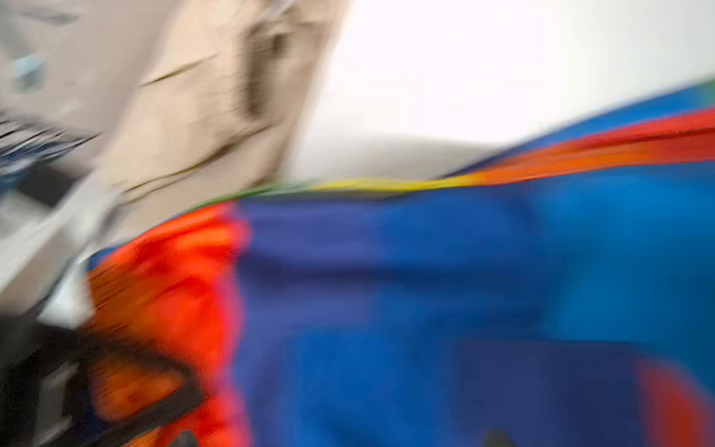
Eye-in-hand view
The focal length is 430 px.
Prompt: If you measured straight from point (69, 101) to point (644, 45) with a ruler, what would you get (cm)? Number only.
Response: 59.0

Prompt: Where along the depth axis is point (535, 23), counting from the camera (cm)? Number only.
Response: 26.6

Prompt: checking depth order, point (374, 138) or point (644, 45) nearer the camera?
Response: point (644, 45)

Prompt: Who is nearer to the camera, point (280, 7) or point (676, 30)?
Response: point (676, 30)

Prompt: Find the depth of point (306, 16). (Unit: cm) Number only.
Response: 38.9

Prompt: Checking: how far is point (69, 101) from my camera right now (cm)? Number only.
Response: 51.7

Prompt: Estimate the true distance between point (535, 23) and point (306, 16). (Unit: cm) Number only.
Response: 20.9

